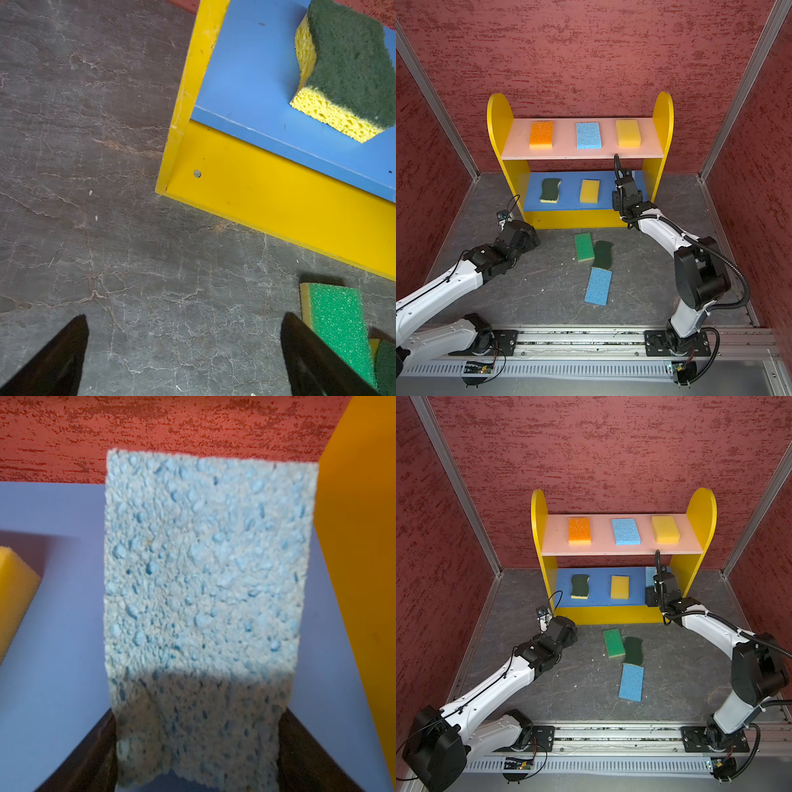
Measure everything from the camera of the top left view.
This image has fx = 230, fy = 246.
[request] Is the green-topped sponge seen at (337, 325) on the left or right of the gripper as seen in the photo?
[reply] The answer is right.
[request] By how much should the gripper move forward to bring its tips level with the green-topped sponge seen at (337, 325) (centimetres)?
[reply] 9.8 cm more.
